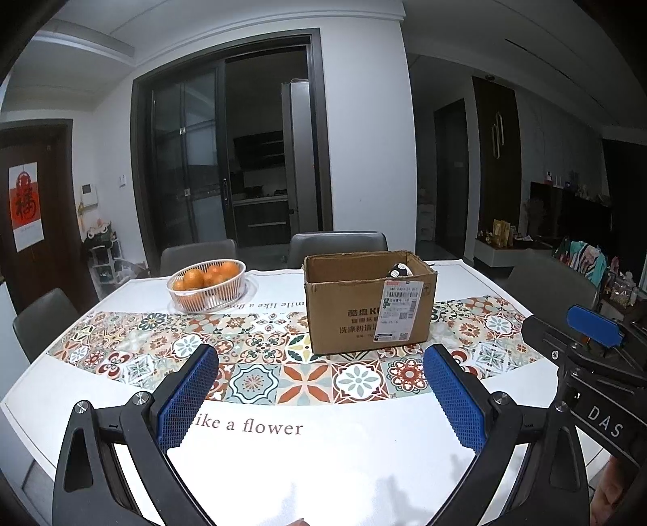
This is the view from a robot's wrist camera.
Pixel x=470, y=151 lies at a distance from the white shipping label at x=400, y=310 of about 280.8 cm.
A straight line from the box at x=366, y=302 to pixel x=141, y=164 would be 206.2 cm long.
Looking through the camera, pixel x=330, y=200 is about 156.7 cm away.
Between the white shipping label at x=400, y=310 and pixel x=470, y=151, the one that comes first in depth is the white shipping label at x=400, y=310.
